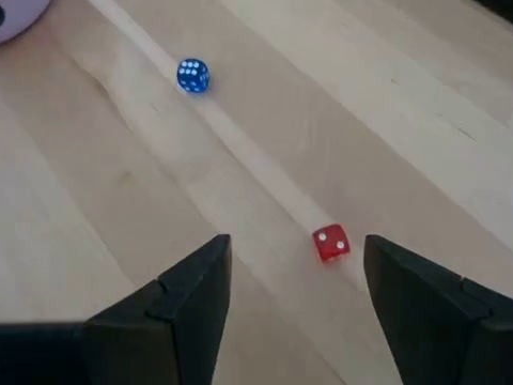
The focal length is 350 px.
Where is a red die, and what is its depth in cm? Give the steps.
Location: (329, 236)
Edge pixels: (325, 227), (337, 256)
Size in the image = √((337 − 325)² + (256 − 227)²) = 31 px
True size ≈ 1.4 cm
Depth = focal length × true size ÷ size in the image = 350 × 1.4 ÷ 31 = 15.8 cm
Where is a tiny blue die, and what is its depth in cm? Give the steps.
Location: (191, 73)
Edge pixels: (192, 59), (192, 92)
Size in the image = 92 − 59 = 33 px
True size ≈ 1.8 cm
Depth = focal length × true size ÷ size in the image = 350 × 1.8 ÷ 33 = 19.1 cm
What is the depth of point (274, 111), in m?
0.190
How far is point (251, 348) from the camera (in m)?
0.156
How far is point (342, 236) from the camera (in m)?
0.158
